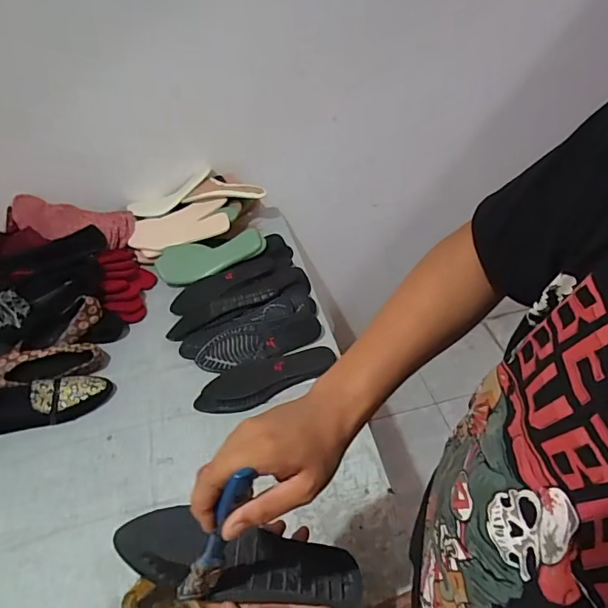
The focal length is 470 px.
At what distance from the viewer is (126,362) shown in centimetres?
94.3

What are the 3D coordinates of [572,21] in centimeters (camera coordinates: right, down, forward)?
(72.6, -76.6, 127.4)

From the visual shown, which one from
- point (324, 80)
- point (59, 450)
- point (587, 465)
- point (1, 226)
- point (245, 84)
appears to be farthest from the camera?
point (1, 226)

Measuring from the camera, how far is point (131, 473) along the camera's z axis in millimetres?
776

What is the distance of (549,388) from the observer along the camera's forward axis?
270mm

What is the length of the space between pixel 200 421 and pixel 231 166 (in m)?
0.699

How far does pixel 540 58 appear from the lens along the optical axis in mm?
1341

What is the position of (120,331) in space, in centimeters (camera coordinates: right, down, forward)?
(-38.4, 5.8, 98.7)

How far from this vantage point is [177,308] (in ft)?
3.351

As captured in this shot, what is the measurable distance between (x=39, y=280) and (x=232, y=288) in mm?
390

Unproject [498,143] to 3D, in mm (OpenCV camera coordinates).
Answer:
(644, -534, 1562)

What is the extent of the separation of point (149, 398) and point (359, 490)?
418 mm

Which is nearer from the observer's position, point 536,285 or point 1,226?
point 536,285

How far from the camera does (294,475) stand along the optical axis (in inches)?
14.08

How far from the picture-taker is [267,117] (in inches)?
43.46

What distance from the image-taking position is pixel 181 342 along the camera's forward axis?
95.7 centimetres

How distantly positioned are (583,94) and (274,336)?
133.3 centimetres

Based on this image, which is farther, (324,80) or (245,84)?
(324,80)

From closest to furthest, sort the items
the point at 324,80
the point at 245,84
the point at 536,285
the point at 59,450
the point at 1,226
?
the point at 536,285
the point at 59,450
the point at 245,84
the point at 324,80
the point at 1,226

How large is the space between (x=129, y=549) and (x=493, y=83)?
145.5 cm

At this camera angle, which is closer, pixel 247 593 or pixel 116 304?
pixel 247 593

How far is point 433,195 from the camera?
1.663 m

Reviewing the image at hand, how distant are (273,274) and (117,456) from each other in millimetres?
471
